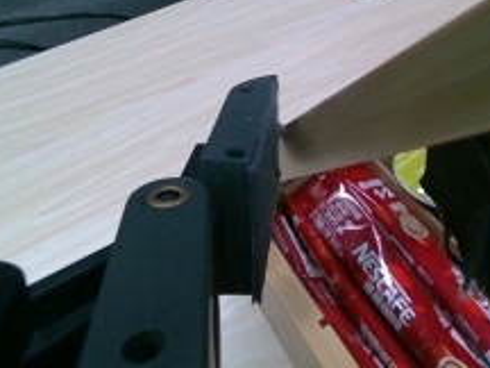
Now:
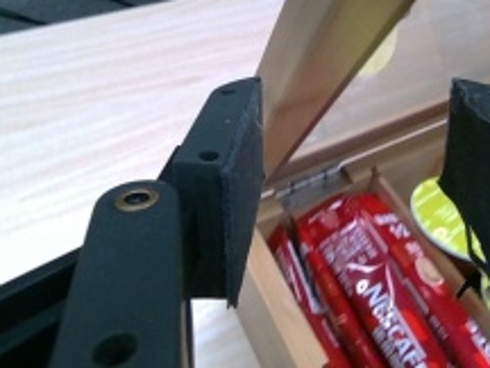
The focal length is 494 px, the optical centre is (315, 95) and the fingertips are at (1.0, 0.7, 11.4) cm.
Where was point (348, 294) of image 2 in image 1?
[339, 255]
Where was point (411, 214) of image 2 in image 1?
[395, 176]
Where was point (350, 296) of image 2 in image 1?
[341, 257]
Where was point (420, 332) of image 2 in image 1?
[407, 281]
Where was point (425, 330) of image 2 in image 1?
[411, 279]
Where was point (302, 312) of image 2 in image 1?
[300, 278]
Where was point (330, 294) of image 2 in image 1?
[323, 257]
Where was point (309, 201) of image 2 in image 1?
[301, 177]
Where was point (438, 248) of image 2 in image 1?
[422, 204]
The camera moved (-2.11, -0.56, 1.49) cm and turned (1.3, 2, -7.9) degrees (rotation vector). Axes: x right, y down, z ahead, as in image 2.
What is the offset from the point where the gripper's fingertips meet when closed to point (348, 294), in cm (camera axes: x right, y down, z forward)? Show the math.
Same point in image 1: (339, 255)
Lens distortion: small
Without the rotation = (339, 255) rotated by (-1.3, -2, 7.9) degrees = (299, 268)
Shift in x = 299 − 348 = -49 px
Pixels from centre = 299 − 315 = -16 px
Depth = (focal length × move right − pixels from centre × move ahead) / shift = (494 × (-2.11) − (-16) × 1.49) / (-49) = (-1042.34 − (-23.84)) / (-49) = -1018.5 / (-49) = 20.8 cm
Right of the camera = (x − centre x) × depth / focal length = (348 − 315) × 20.8 / 494 = 1.4 cm
Down from the camera = (y − centre y) × depth / focal length = (294 − 95) × 20.8 / 494 = 8.4 cm
From the fingertips = (right, down, depth) − fingertips = (1.4, 8.4, 20.8) − (1.0, 0.7, 11.4) = (0.4, 7.7, 9.4) cm
Would the fingertips close on that exact spot? no
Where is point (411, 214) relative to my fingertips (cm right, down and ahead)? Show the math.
Same point in image 1: (395, 176)
Lens distortion: small
Without the rotation = (395, 176) rotated by (-1.3, -2, 7.9) degrees = (365, 196)
Shift in x = 365 − 411 = -46 px
Pixels from centre = 365 − 315 = 50 px
Depth = (focal length × move right − pixels from centre × move ahead) / shift = (494 × (-2.11) − 50 × 1.49) / (-46) = (-1042.34 − 74.5) / (-46) = -1116.84 / (-46) = 24.3 cm
Right of the camera = (x − centre x) × depth / focal length = (411 − 315) × 24.3 / 494 = 4.7 cm
Down from the camera = (y − centre y) × depth / focal length = (214 − 95) × 24.3 / 494 = 5.9 cm
From the fingertips = (right, down, depth) − fingertips = (4.7, 5.9, 24.3) − (1.0, 0.7, 11.4) = (3.7, 5.2, 12.9) cm
Would the fingertips close on that exact spot? no
